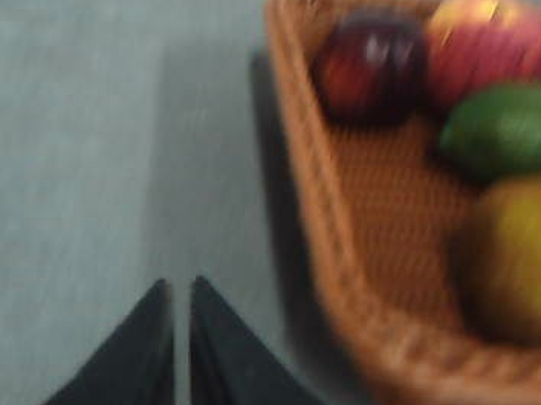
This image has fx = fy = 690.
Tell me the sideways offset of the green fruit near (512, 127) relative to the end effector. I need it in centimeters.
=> Lining my fingers up with the green fruit near (512, 127) takes a sideways move of 15.7 cm to the right.
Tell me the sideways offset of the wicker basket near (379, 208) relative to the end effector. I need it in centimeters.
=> Lining my fingers up with the wicker basket near (379, 208) takes a sideways move of 9.4 cm to the right.
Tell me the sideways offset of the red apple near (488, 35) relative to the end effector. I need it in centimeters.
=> Lining my fingers up with the red apple near (488, 35) takes a sideways move of 16.2 cm to the right.
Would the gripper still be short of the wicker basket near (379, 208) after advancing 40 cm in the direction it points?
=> No
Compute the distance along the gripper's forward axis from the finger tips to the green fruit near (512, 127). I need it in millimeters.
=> Ignoring sideways offset, the green fruit near (512, 127) is ahead of the fingertips along the tool axis by 208 mm.
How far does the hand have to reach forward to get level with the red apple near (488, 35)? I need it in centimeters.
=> Only counting the approach direction, the red apple near (488, 35) is forward of the fingertip plane by 26.2 cm.
